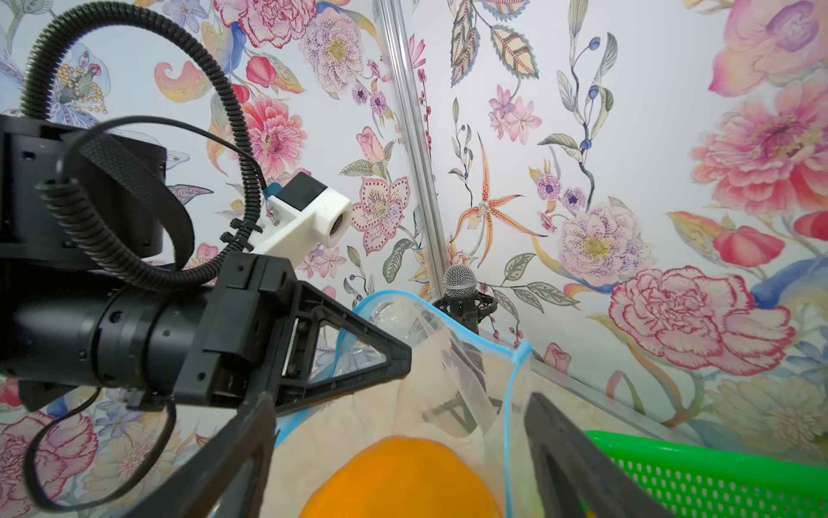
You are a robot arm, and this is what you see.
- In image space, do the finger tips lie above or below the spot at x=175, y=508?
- The finger tips appear above the spot at x=175, y=508 in the photo.
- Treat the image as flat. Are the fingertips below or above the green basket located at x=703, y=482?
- The fingertips appear above the green basket located at x=703, y=482 in the image.
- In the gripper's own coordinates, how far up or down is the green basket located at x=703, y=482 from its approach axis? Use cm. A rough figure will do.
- Go 21 cm down.
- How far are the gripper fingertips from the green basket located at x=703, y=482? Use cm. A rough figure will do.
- That's about 35 cm.
